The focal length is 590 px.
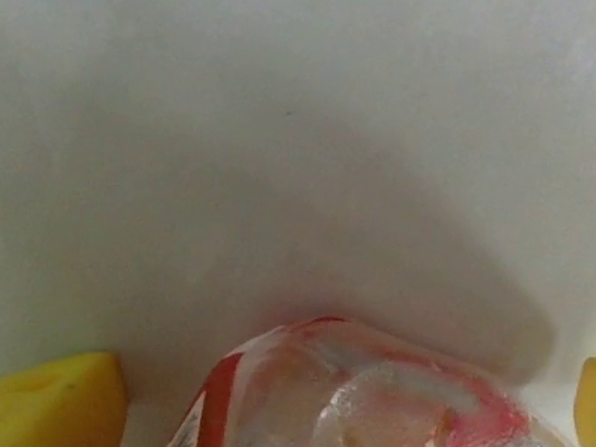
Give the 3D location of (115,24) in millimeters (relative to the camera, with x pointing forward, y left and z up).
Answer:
(68, 21, 23)

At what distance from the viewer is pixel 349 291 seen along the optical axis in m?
0.087

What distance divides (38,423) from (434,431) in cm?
4.8

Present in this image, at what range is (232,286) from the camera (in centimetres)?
8.7

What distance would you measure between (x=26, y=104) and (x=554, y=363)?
8.6 centimetres

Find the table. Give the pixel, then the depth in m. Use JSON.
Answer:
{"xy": [318, 39], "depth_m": 0.068}

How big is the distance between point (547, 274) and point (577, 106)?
0.026 m

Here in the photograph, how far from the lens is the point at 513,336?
0.091 m

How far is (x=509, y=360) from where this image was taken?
3.69 inches

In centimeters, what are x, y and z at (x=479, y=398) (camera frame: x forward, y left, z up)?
(7.8, -2.4, -2.3)

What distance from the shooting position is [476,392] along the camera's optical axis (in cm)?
7.9

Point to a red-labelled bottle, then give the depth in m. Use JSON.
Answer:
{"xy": [318, 416], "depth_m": 0.075}

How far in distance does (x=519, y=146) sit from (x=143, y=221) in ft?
0.167

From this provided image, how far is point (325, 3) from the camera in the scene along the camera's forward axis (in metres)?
0.066

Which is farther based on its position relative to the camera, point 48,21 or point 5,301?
point 5,301

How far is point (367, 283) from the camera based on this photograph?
0.284 ft

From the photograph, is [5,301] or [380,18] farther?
[5,301]

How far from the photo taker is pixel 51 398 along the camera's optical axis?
79 millimetres
